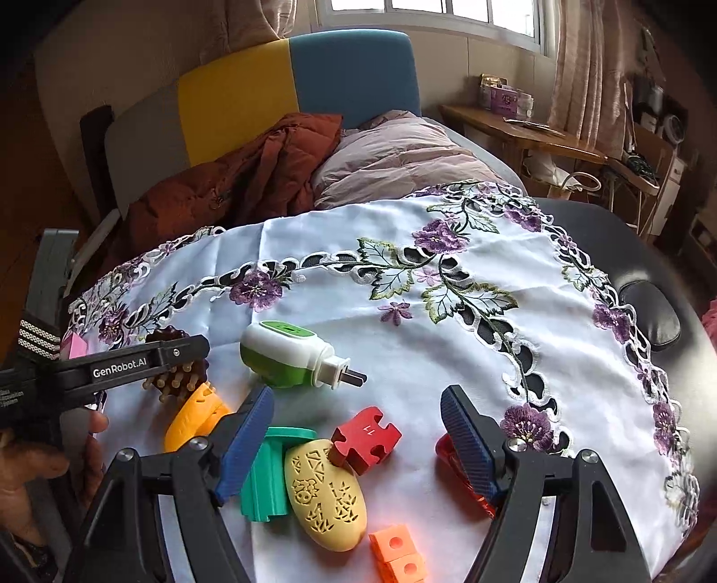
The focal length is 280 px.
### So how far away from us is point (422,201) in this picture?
In this image, the depth of point (422,201) is roughly 36cm.

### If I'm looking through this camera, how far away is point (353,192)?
Seen from the camera, point (353,192) lies at a depth of 46cm.

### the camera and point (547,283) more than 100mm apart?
Yes

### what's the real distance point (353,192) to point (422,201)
Point (353,192) and point (422,201) are 15cm apart.

